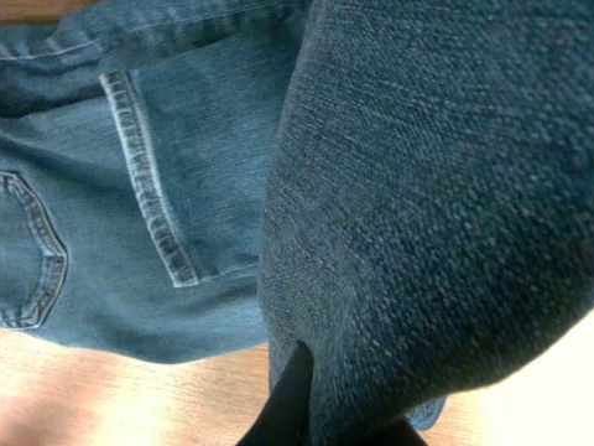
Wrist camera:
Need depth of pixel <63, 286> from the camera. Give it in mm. 320 mm.
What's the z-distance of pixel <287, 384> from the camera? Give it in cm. 7 cm.
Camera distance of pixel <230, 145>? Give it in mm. 261 mm.
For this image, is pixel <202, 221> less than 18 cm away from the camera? Nope.
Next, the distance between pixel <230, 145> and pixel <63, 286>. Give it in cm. 18 cm.
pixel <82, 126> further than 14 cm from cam Yep.
